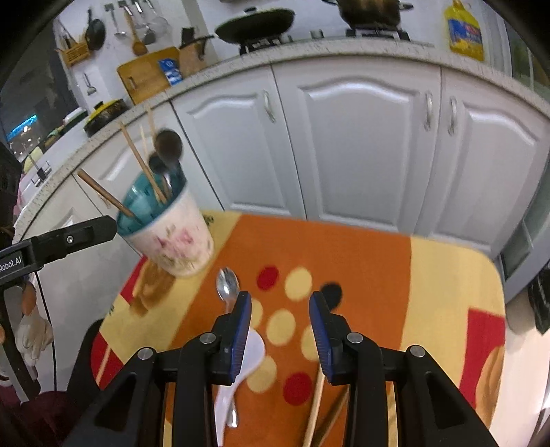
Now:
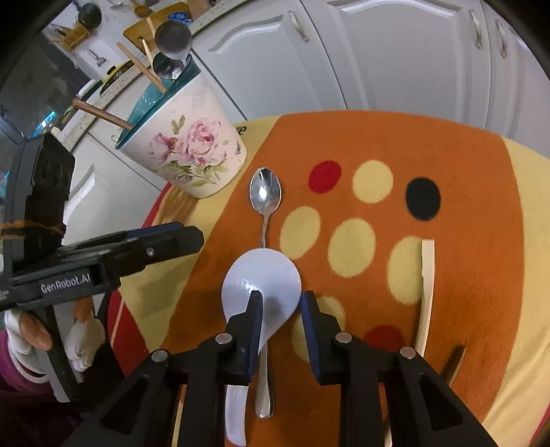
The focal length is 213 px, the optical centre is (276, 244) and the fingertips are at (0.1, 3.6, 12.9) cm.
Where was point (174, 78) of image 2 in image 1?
[166, 181]
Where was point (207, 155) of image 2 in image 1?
[187, 253]
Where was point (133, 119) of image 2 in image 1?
[132, 208]
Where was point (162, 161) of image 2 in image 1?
[156, 253]
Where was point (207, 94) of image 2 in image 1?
[191, 205]
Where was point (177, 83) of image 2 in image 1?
[172, 195]
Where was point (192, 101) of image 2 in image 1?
[181, 213]
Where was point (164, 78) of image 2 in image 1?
[156, 175]
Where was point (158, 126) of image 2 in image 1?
[156, 230]
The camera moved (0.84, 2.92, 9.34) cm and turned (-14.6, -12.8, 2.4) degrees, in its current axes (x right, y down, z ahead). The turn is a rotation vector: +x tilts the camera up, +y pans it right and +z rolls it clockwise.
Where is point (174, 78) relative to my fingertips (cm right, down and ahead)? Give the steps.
In image 1: (166, 181)
Lens distortion: too large to triangulate
Depth ≈ 16.1 cm
Right of the camera ≈ -11.4 cm
Down from the camera ≈ -18.5 cm
From the fingertips = (right, down, depth) - fingertips = (-11.4, -18.5, 16.1) - (0.1, 3.6, 12.9) = (-11.5, -22.1, 3.2) cm
Would closing now pinch that exact spot? no
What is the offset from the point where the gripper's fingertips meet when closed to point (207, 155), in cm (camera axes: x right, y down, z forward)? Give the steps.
In image 1: (187, 253)
Lens distortion: too large to triangulate
Depth ≈ 18.2 cm
Right of the camera ≈ -6.5 cm
Down from the camera ≈ -8.4 cm
From the fingertips = (right, down, depth) - fingertips = (-6.5, -8.4, 18.2) - (0.1, 3.6, 12.9) = (-6.6, -12.0, 5.3) cm
Would closing now pinch that exact spot? no
